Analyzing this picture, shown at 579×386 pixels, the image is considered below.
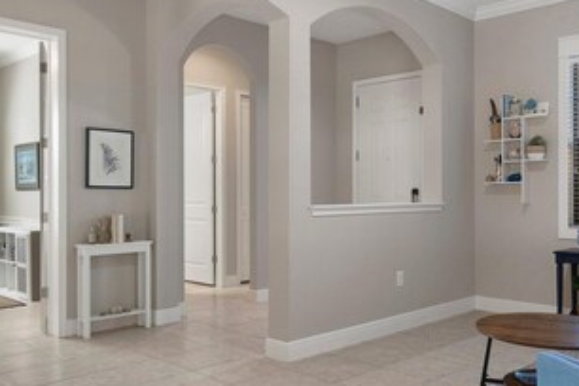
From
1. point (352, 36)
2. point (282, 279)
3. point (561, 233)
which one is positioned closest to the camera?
point (282, 279)

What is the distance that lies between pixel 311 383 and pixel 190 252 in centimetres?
421

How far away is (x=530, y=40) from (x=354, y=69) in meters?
2.16

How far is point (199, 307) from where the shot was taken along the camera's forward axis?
20.0 ft

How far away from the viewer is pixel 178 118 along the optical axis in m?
5.59

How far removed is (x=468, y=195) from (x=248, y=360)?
8.67ft

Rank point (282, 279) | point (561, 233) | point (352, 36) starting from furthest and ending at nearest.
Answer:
1. point (352, 36)
2. point (561, 233)
3. point (282, 279)

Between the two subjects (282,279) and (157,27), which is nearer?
(282,279)

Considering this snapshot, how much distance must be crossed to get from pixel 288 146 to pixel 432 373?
176 cm

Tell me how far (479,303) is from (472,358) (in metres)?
1.66

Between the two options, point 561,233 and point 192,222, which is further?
point 192,222

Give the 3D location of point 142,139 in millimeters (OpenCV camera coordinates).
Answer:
(-1254, -471, 5490)

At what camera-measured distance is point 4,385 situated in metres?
3.80

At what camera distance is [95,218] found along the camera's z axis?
5.20 metres

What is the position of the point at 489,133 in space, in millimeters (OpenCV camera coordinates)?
(1862, -555, 5431)

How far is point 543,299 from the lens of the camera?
5027mm

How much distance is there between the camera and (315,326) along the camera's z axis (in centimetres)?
426

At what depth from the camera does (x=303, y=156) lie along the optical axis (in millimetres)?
4189

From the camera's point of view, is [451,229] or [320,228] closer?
[320,228]

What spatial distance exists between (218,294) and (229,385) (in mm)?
3230

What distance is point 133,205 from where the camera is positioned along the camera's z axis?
5.44 m

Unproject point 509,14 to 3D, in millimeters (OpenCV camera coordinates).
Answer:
(2016, -1631, 5321)

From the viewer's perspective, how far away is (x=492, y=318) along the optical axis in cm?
319
